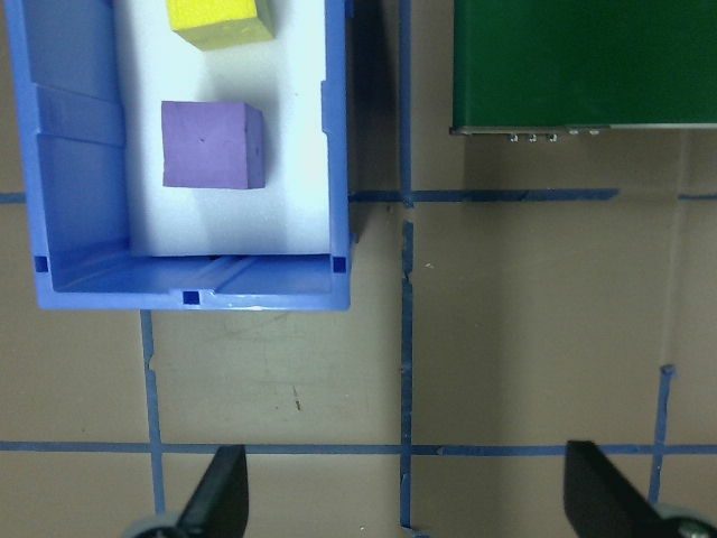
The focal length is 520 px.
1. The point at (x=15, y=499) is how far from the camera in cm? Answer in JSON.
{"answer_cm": 51.6}
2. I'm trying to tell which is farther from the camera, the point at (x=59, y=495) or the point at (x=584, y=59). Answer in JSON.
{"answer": "point at (x=59, y=495)"}
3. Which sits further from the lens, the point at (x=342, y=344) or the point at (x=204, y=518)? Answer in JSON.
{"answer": "point at (x=342, y=344)"}
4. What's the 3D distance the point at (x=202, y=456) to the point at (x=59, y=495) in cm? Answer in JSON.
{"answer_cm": 15.3}
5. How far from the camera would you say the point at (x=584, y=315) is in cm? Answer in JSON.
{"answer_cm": 46.6}
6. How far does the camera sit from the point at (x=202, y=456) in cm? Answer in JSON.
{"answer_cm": 50.1}
